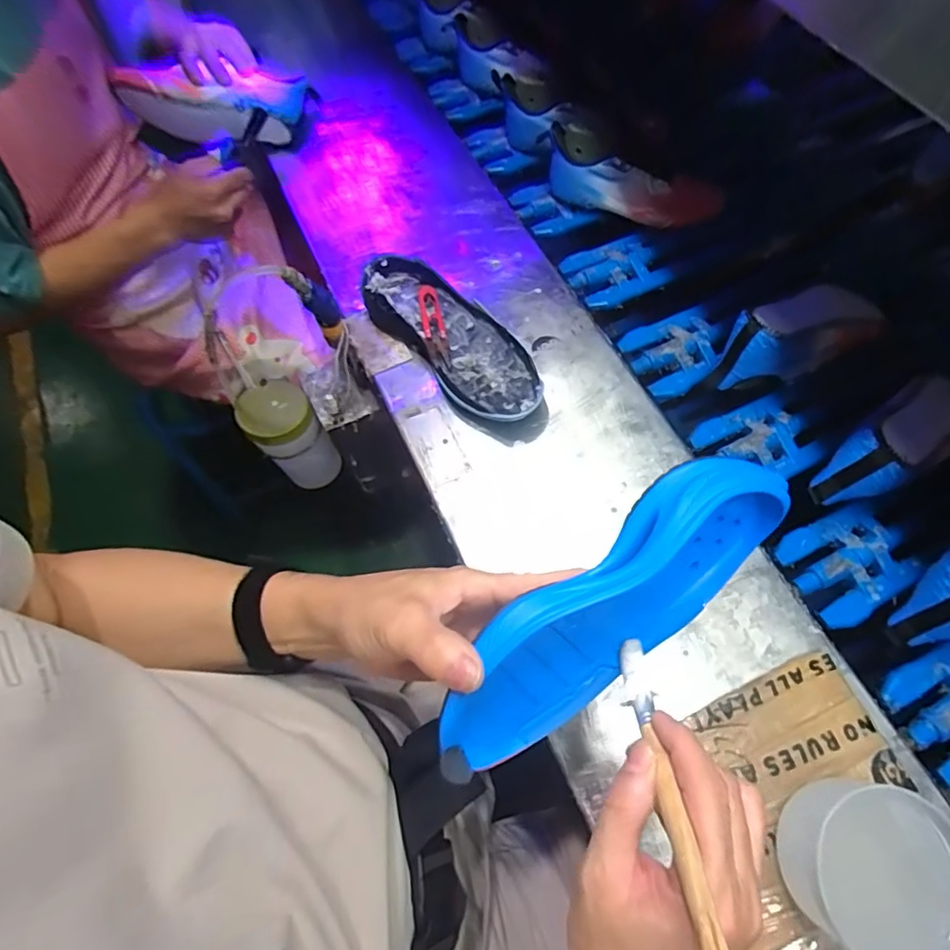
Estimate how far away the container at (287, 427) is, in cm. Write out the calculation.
Edge pixels: (258, 384), (318, 489)
True size parallel to the image plane: about 14.3 cm
Apparent size = sqrt((318 - 258)^2 + (489 - 384)^2) = 121 px
Focal length: about 550 px
Distance = focal length * true size / apparent size = 550 * 14.3 / 121 = 65.0 cm
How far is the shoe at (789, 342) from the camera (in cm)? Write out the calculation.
Edge pixels: (717, 369), (878, 308)
True size parallel to the image plane: about 18.4 cm
Apparent size = sqrt((878 - 717)^2 + (369 - 308)^2) = 172 px
Distance = focal length * true size / apparent size = 550 * 18.4 / 172 = 58.8 cm
